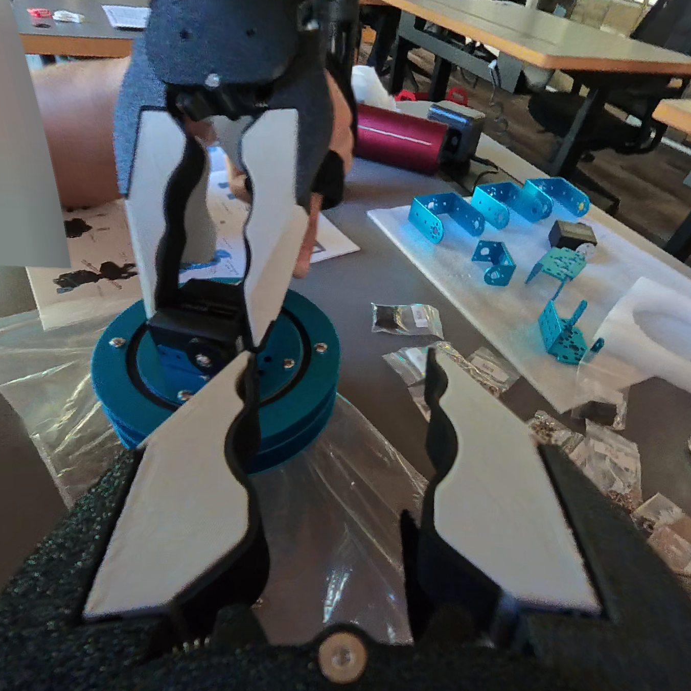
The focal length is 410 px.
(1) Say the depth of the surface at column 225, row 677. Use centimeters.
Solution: 4.5 centimeters.
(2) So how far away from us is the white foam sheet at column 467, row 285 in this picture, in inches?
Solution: 16.0 inches.
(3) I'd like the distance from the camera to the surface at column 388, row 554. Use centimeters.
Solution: 21.0 centimeters.
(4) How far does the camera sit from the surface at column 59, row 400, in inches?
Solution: 10.4 inches.
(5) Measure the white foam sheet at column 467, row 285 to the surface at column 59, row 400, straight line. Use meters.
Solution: 0.346 meters.
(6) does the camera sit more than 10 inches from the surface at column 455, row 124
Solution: Yes.
